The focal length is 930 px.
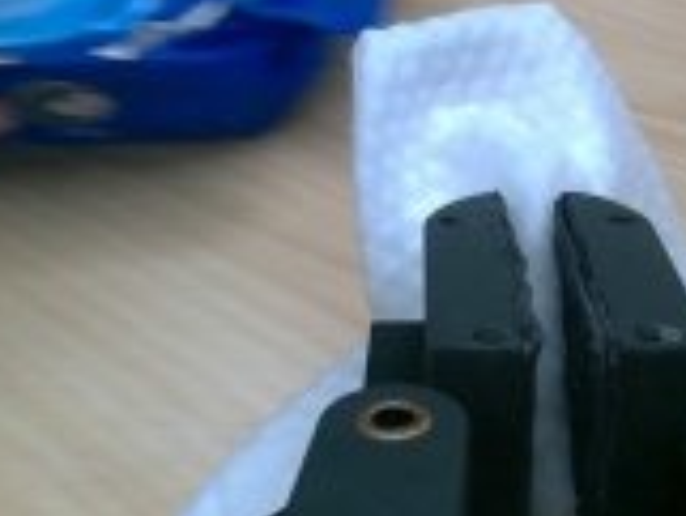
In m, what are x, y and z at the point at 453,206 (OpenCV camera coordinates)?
(0.013, -0.006, 0.108)

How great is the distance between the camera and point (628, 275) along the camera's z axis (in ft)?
0.278

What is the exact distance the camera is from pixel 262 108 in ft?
0.768

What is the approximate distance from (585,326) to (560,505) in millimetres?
21

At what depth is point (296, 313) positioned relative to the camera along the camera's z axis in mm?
211

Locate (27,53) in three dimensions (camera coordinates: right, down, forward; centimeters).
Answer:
(-7.2, -4.8, 22.2)

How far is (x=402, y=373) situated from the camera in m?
0.085

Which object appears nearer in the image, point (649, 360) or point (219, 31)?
point (649, 360)

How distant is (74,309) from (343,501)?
0.165 meters

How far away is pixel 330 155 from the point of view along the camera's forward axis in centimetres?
24.2

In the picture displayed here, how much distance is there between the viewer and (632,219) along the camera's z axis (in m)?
0.097

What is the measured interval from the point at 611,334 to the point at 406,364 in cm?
2.0

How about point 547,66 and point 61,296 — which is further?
point 61,296

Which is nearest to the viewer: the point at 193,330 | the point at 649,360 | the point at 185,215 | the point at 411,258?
the point at 649,360

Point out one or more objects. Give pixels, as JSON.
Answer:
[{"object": "wipe", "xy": [492, 121]}]

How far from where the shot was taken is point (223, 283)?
0.716 ft

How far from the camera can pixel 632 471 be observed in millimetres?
75

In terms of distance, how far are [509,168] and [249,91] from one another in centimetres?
12.1
